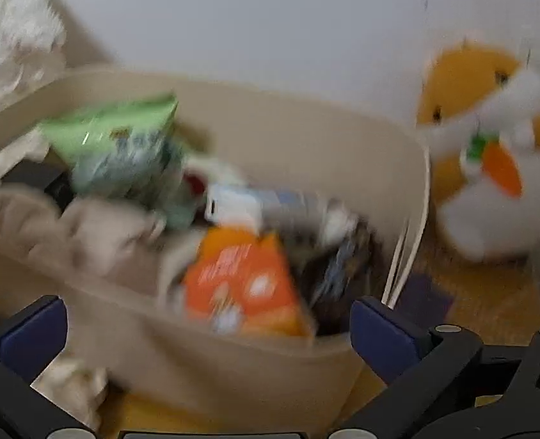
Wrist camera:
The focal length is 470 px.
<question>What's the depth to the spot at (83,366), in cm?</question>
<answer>The distance from the camera to the spot at (83,366) is 25.0 centimetres.</answer>
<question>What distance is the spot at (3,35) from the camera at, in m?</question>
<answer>The camera is separated from the spot at (3,35) by 0.326 metres.</answer>
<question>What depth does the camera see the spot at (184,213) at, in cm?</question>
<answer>The spot at (184,213) sits 29.5 centimetres from the camera.</answer>
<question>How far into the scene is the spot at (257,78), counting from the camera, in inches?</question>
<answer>Relative to the camera, the spot at (257,78) sits at a depth of 16.2 inches.</answer>
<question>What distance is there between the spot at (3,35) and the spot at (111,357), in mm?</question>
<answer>The estimated distance from the spot at (111,357) to the spot at (3,35) is 276 millimetres.</answer>
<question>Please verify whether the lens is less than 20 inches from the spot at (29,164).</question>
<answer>yes</answer>
